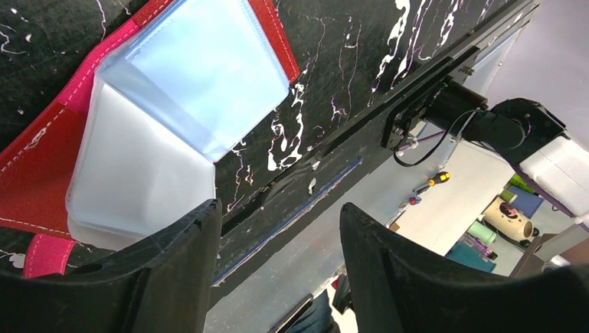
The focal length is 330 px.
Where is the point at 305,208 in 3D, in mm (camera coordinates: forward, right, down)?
(399, 13, 50)

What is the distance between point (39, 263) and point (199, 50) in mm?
134

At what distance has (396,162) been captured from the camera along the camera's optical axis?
1.847 feet

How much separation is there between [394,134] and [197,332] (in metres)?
0.388

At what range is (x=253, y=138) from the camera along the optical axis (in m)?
0.240

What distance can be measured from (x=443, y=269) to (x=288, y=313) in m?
0.701

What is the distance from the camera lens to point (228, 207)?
0.276 m

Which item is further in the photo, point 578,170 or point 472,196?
point 472,196

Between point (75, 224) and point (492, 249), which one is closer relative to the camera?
point (75, 224)

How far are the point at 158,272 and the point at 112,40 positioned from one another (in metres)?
0.099

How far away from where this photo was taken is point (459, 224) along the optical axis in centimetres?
249.9

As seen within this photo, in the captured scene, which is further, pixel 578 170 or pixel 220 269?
pixel 578 170

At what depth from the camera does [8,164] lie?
0.399ft

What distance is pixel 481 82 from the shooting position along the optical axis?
629 mm

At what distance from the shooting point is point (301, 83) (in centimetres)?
24.0

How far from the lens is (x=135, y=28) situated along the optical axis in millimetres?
129

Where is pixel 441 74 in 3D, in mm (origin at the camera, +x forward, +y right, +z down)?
(442, 195, -122)

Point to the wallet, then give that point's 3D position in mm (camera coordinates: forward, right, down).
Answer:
[19,178], at (127, -110, 5)
